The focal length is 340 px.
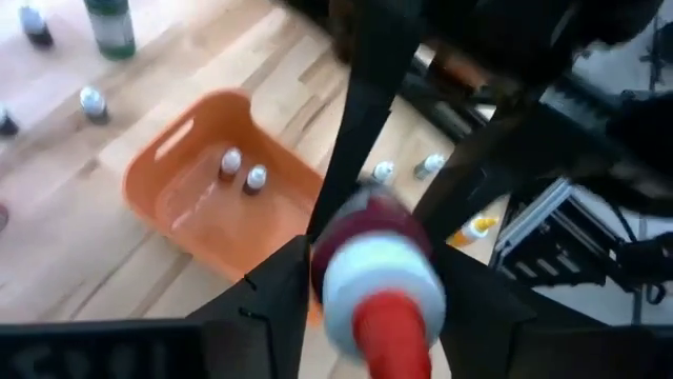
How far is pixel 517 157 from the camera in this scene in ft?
0.334

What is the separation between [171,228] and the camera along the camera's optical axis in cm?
32.4

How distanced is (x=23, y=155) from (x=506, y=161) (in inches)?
15.20

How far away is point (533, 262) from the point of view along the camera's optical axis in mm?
624

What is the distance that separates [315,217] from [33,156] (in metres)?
0.329

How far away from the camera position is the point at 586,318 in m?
0.062

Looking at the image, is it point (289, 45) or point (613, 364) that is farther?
point (289, 45)

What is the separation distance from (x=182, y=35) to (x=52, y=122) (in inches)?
6.64

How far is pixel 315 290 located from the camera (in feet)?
0.294

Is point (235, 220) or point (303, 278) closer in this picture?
point (303, 278)

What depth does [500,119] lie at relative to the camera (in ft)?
0.370

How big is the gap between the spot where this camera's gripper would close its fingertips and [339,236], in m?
0.024

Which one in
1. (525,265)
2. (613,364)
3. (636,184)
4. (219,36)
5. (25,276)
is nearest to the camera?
(613,364)

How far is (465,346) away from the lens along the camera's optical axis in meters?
0.079

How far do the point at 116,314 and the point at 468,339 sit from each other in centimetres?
31.6

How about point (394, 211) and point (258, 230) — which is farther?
point (258, 230)

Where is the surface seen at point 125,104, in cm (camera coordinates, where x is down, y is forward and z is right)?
(-9.0, 34.8, -22.1)

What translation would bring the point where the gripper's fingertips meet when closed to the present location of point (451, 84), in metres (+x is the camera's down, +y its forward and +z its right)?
(-0.062, 0.025, 0.034)

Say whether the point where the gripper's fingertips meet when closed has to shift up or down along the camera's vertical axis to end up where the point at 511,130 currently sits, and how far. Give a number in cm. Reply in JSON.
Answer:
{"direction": "up", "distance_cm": 3.7}

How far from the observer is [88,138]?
1.064ft

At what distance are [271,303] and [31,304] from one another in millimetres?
320

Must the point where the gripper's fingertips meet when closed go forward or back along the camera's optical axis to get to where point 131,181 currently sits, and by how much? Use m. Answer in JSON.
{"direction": "forward", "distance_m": 0.153}

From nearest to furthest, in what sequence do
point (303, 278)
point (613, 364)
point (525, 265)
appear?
point (613, 364)
point (303, 278)
point (525, 265)

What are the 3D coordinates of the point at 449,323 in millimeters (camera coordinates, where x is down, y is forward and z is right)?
(33, 86, 28)

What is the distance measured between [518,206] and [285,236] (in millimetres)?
369

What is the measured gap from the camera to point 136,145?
1.115 feet

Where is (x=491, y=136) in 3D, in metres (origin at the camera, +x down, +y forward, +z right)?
(-0.018, 0.110, 0.049)
